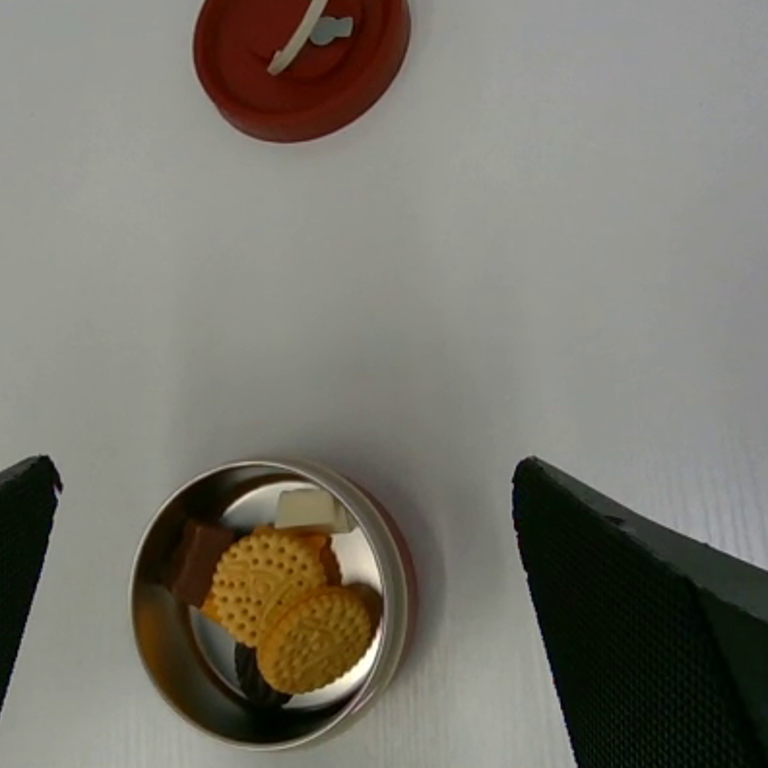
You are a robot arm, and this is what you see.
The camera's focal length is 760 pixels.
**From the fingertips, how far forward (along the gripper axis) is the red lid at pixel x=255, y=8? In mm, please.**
321 millimetres.

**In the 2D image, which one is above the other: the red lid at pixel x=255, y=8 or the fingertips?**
The red lid at pixel x=255, y=8.

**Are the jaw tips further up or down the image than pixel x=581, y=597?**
Up.

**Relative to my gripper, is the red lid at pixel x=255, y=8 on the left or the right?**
Left.

